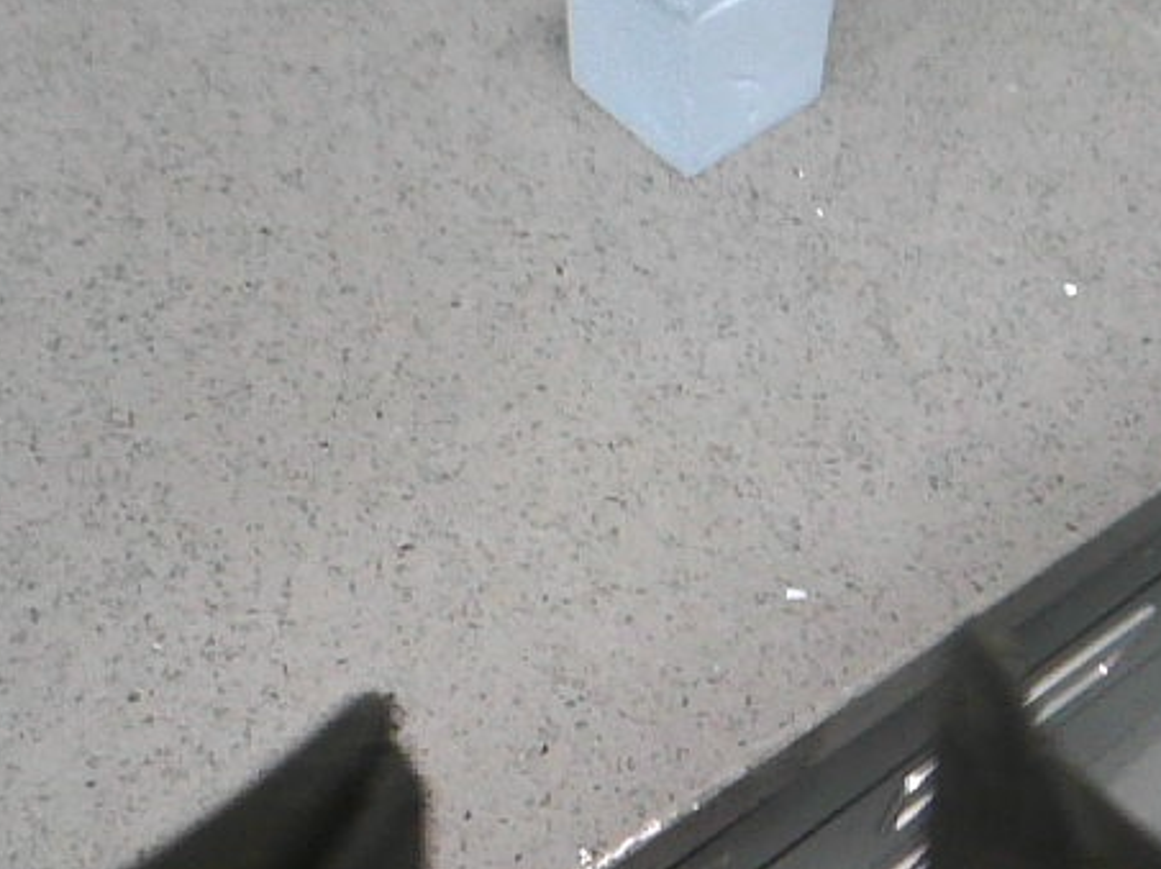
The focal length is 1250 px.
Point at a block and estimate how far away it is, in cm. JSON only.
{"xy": [700, 83], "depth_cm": 37.3}
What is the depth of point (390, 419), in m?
0.349
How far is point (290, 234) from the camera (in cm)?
38.2
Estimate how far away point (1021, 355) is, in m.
0.371
